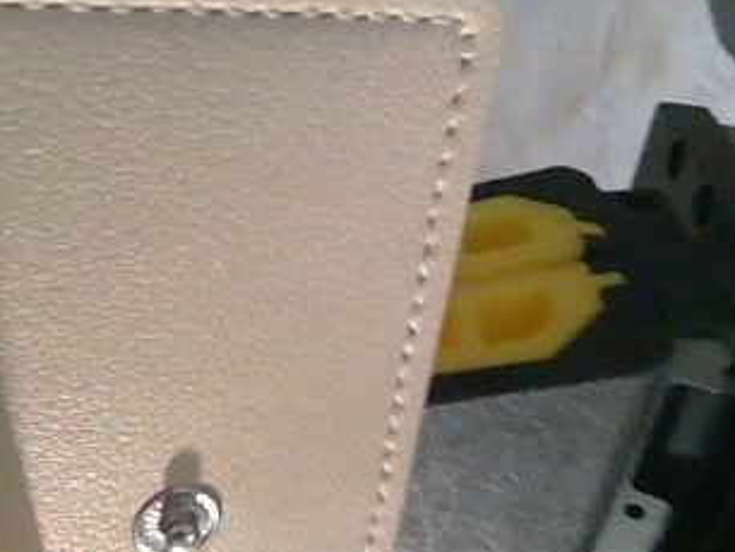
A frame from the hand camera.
the spot at pixel <128, 193> depth - 3.0 in
measured depth of the spot at pixel <58, 378> - 3.2 in
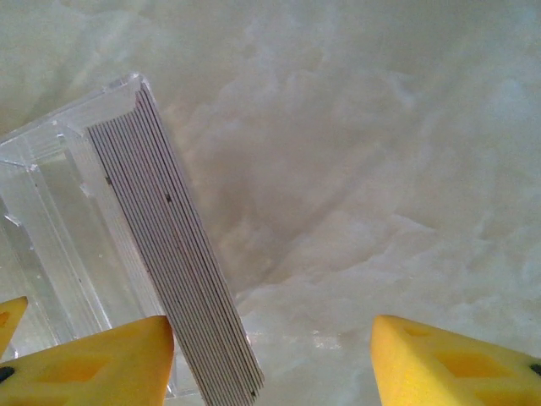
the spot at pixel <189, 392> depth - 7.1 in
measured depth of the spot at pixel <24, 230> - 6.6 in
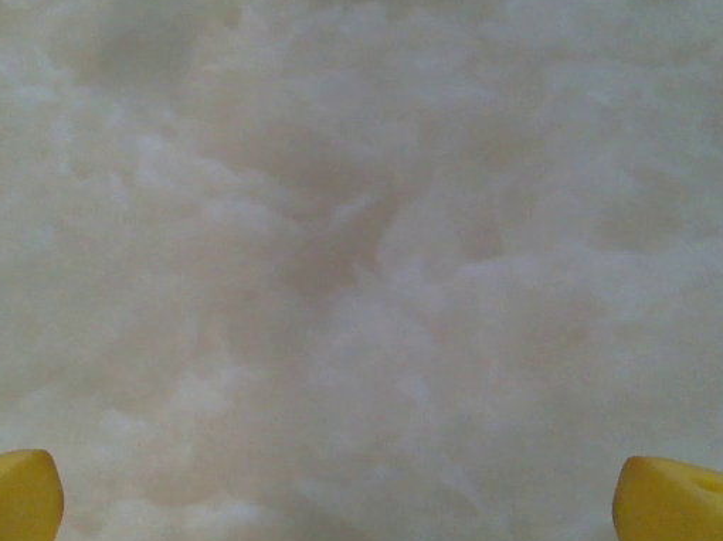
the spot at pixel <649, 436> depth - 5.0 in
measured depth of the spot at pixel <465, 235> - 6.1 in
